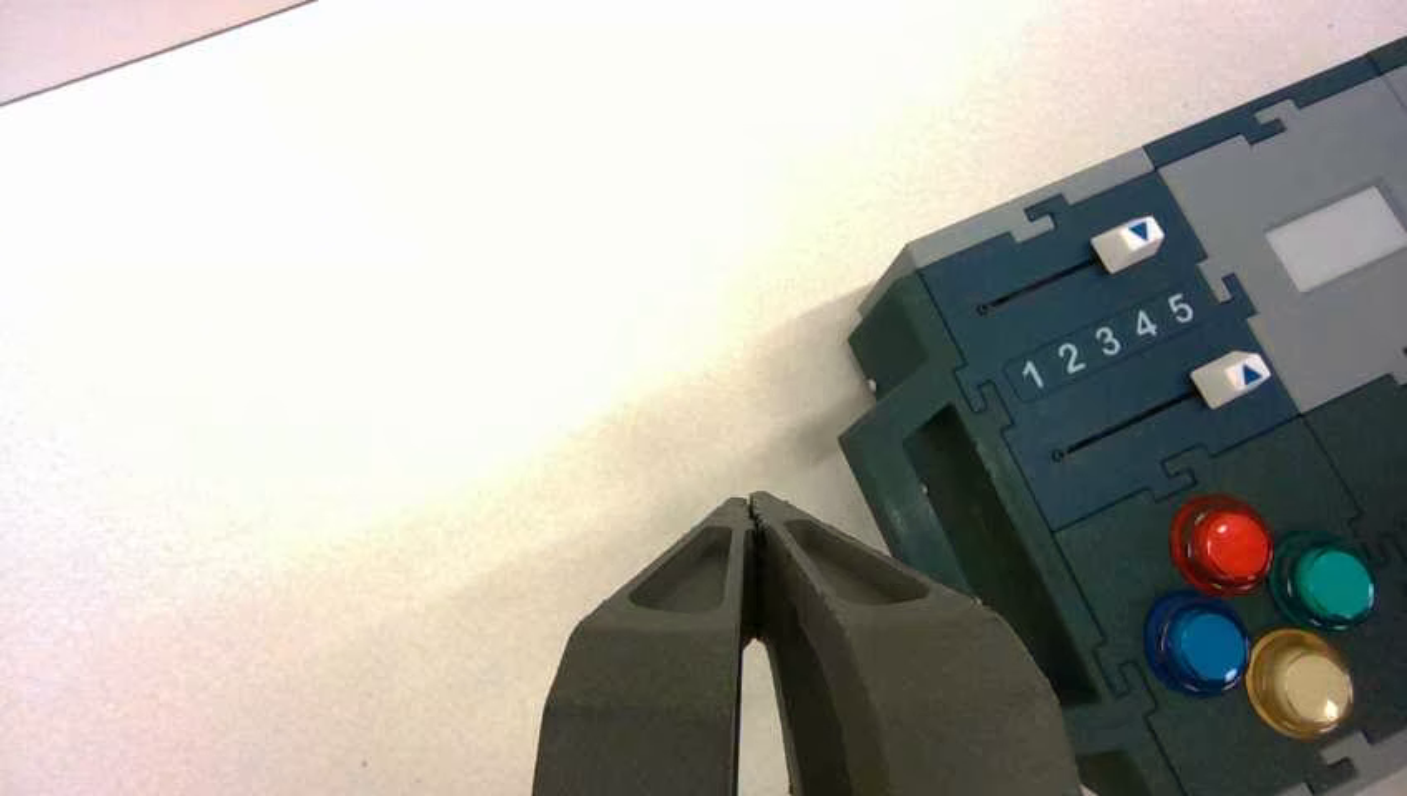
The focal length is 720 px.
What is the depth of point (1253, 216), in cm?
25.8
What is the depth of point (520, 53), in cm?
35.9
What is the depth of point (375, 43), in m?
0.36
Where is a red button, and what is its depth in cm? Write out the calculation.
Location: (1218, 539)
Edges: (1221, 496), (1221, 594)
Span in the image = 594 − 496 = 98 px
Physical span ≈ 3.2 cm
Distance from the camera = focal length × physical span ÷ span in the image = 720 × 3.2 ÷ 98 = 23.5 cm
